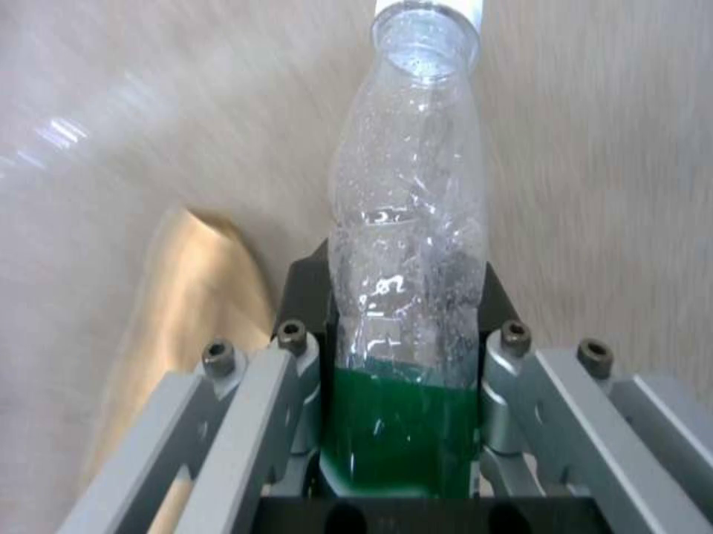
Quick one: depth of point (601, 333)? around 169 mm
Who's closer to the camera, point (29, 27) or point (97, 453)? point (97, 453)
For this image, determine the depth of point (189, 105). around 280 mm
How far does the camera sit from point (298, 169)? around 238 mm
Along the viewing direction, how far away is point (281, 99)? around 254 mm
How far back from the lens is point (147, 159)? around 283 mm
